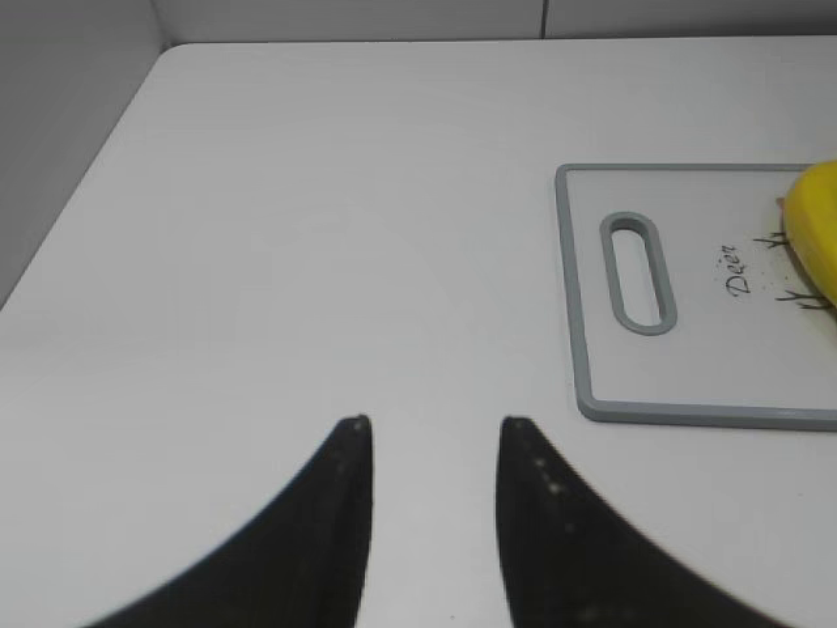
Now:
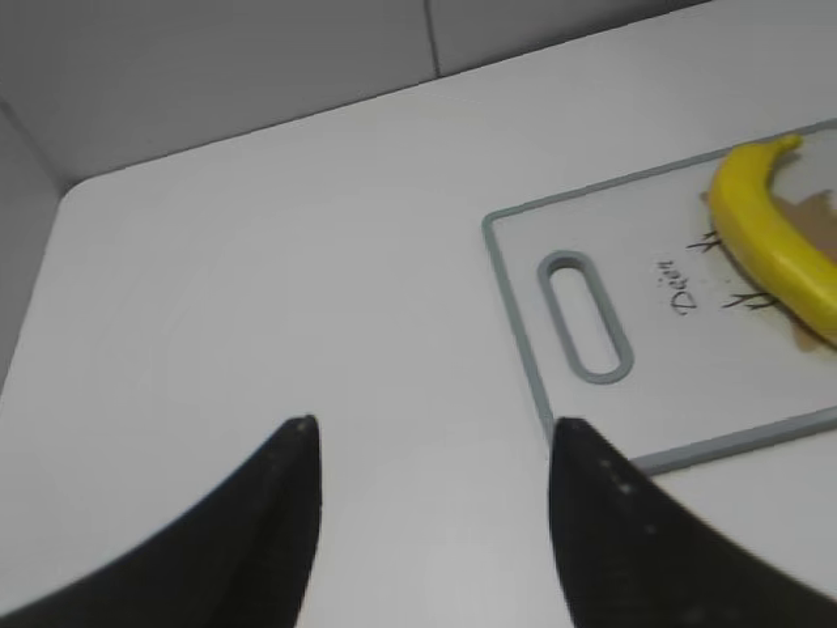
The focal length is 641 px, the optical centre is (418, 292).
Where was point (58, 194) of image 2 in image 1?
[156, 51]
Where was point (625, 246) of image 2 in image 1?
[693, 224]
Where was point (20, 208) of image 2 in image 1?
[121, 46]
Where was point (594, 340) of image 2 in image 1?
[641, 297]
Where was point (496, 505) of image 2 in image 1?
[510, 413]
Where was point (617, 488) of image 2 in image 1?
on the gripper
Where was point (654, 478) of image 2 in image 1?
[669, 427]
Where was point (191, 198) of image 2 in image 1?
[282, 84]
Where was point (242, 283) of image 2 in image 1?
[313, 167]
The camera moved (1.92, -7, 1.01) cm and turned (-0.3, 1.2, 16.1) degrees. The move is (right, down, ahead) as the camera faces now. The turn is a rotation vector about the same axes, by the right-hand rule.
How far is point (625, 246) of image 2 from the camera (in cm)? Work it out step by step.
Match in image 1: (693, 224)
Lens distortion: small
With the camera's turn undone = (693, 224) rotated by (0.3, -1.2, -16.1) degrees = (648, 150)
Shift in y = 150 - 246 = -96 px
Pixels from centre = 150 - 292 = -142 px
Depth = (focal length × move down - pixels from centre × move ahead) / shift = (641 × (-7) - (-142) × 1.01) / (-96) = (-4487 - (-143.42)) / (-96) = -4343.58 / (-96) = 45.2 cm
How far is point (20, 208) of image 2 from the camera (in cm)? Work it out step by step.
Match in image 1: (121, 46)
Lens distortion: small
With the camera's turn undone = (121, 46) rotated by (0.3, -1.2, -16.1) degrees = (46, 135)
Shift in y = 135 - 208 = -73 px
Pixels from centre = 135 - 292 = -157 px
Depth = (focal length × move down - pixels from centre × move ahead) / shift = (641 × (-7) - (-157) × 1.01) / (-73) = (-4487 - (-158.57)) / (-73) = -4328.43 / (-73) = 59.3 cm
